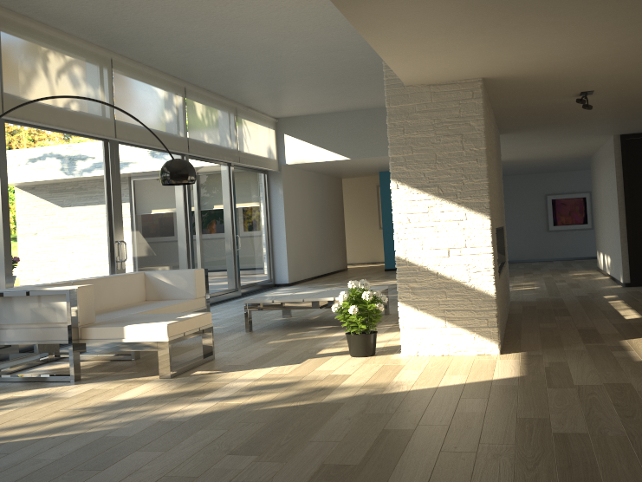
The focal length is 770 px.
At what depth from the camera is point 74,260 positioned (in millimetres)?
7596

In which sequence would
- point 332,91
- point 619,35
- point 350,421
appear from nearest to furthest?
point 350,421 → point 619,35 → point 332,91

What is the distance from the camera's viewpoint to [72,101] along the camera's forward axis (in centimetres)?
756

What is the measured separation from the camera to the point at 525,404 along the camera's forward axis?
12.9ft

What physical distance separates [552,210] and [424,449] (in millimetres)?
14632

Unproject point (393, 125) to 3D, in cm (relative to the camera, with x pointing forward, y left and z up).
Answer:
(557, -53, 84)

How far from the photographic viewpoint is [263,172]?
13820 millimetres

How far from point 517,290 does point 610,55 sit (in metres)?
5.73

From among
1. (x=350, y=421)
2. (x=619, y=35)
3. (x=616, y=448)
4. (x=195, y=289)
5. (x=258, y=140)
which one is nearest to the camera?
(x=616, y=448)

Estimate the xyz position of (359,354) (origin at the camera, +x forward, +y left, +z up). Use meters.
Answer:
(5.66, -0.28, -0.83)

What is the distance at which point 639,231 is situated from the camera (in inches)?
388

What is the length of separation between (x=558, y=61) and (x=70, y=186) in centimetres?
483

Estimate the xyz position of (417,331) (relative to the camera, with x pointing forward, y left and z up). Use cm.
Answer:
(558, -69, -65)

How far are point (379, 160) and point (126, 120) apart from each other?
21.5ft

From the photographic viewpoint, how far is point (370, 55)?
929 cm

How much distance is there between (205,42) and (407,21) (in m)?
4.81

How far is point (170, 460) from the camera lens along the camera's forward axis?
3.29 metres

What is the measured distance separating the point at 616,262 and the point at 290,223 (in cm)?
592

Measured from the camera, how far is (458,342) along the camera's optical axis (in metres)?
5.49

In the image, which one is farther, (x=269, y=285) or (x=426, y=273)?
(x=269, y=285)

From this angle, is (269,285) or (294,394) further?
(269,285)

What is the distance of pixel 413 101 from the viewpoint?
218 inches
